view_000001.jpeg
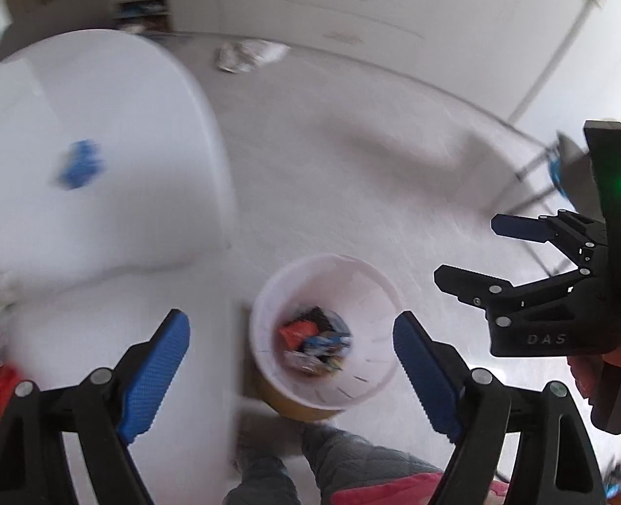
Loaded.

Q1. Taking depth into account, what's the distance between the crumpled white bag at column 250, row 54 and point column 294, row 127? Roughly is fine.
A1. Somewhere around 0.57m.

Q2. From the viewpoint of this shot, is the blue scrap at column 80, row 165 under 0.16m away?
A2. No.

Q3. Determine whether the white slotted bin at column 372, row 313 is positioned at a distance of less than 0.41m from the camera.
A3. No.

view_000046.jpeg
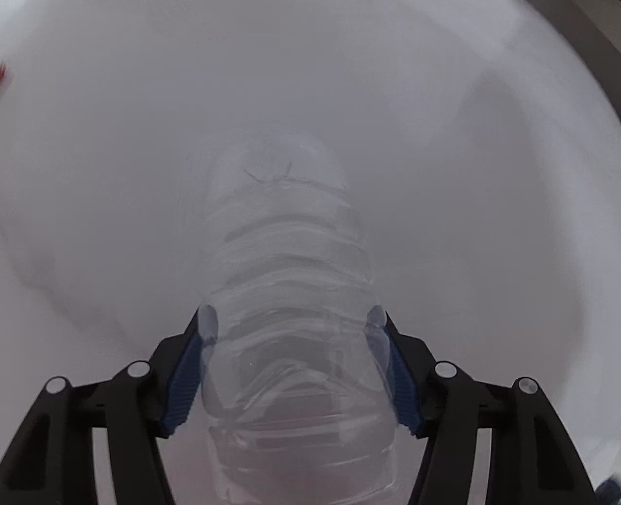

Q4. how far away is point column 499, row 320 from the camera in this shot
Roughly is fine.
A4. That's 0.16m.

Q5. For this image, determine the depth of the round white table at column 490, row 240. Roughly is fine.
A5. 0.17m from the camera.

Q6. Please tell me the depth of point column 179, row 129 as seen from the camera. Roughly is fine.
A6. Looks like 0.17m.

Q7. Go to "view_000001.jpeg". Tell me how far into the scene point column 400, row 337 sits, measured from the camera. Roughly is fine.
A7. Estimated at 0.11m.

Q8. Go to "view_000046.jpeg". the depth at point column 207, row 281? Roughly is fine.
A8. Roughly 0.15m.

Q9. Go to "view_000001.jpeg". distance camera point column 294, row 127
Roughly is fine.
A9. It's roughly 1.27m from the lens.

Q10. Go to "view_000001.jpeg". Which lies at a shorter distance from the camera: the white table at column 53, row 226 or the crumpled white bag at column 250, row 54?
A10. It's the white table.

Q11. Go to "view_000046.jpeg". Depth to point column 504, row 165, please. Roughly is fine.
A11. It's roughly 0.19m from the lens.

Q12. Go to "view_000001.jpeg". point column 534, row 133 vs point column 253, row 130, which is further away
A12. I think point column 534, row 133.

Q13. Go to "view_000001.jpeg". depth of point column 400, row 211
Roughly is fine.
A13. Approximately 1.18m.

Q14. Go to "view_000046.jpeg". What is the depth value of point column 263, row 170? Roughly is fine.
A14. Estimated at 0.16m.

